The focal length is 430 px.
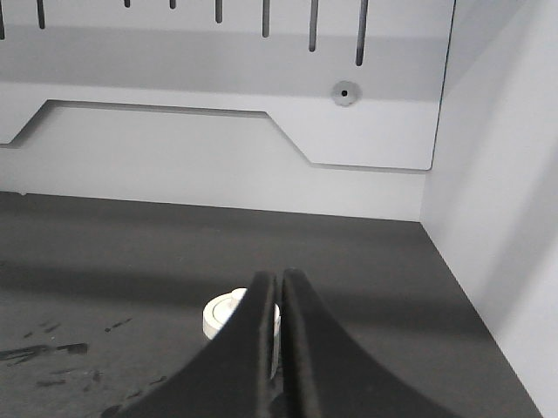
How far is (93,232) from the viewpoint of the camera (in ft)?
2.804

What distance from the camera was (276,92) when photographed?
917 mm

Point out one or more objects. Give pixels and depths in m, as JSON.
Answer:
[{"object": "white panelled wall", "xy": [219, 166], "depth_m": 1.002}]

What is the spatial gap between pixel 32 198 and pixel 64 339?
63.7cm

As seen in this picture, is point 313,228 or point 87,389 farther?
point 313,228

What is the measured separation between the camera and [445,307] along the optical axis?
2.079ft

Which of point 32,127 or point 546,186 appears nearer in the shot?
point 546,186

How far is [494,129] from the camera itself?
619 mm

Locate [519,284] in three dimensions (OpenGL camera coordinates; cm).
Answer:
(28.7, -10.8, -52.1)

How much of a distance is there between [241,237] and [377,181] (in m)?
0.335

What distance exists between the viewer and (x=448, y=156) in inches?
32.42

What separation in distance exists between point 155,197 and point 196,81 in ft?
0.996

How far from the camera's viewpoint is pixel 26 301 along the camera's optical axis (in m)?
0.600

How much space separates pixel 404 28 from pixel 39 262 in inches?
31.04

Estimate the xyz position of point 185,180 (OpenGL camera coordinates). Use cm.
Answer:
(-22.6, 3.3, -102.5)

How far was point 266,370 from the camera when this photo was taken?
0.239 feet

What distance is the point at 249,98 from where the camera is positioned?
92.7 cm

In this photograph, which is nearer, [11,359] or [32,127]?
[11,359]
